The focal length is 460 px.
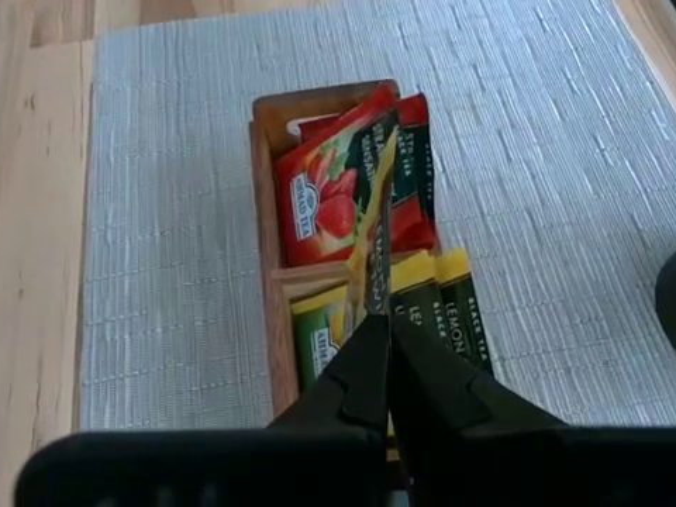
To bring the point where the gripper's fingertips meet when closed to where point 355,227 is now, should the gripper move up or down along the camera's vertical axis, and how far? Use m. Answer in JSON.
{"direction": "up", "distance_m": 0.030}

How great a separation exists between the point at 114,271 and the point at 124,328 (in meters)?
0.034

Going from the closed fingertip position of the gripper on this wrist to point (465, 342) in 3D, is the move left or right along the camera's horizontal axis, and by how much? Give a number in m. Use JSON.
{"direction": "right", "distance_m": 0.035}

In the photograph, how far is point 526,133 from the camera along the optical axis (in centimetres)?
27.5

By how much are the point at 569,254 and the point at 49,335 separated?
0.911ft

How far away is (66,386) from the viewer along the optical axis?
0.740 feet

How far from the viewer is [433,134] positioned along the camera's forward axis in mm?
276

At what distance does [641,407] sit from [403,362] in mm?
195

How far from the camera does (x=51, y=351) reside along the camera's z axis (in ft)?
0.763

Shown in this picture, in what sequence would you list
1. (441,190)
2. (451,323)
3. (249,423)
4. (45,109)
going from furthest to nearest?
(45,109) → (441,190) → (249,423) → (451,323)

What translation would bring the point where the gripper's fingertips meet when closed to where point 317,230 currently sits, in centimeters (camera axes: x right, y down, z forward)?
(-2.2, -2.9, 9.5)

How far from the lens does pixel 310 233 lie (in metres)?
0.206

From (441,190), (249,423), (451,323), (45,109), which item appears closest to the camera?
(451,323)

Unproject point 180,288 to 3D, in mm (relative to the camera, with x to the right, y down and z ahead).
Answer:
(-83, 18, 243)

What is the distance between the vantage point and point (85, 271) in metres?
0.249

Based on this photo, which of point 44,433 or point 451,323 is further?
point 44,433

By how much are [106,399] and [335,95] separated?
0.600 feet

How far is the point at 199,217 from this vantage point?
259 mm

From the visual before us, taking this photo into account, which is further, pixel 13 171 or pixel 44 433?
pixel 13 171

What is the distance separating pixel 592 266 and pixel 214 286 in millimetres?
202

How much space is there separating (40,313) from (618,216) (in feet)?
1.048

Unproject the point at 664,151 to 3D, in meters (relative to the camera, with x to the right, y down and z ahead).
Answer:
(0.196, -0.061, 0.266)

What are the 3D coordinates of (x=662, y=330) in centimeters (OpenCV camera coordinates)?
(16.6, 3.9, 22.6)

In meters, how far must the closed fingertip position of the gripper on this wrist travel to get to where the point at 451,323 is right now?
0.071

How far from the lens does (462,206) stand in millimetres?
257

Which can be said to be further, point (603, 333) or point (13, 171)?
point (13, 171)

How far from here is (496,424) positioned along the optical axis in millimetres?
57
